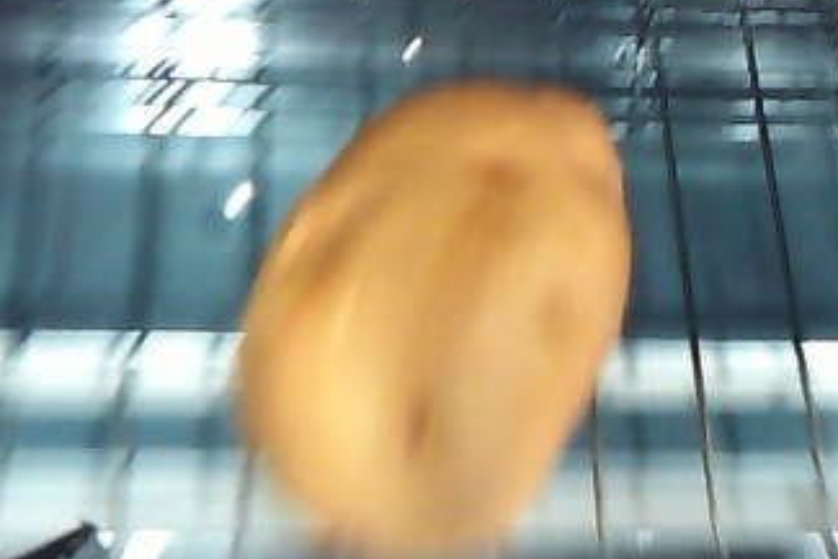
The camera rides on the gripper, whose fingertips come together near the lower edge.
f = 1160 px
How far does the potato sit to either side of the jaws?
The left-right offset of the potato with respect to the end effector is 1.2cm to the left.

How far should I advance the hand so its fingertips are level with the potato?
In the gripper's forward direction, the gap from the tips to the potato measures 6.6cm.

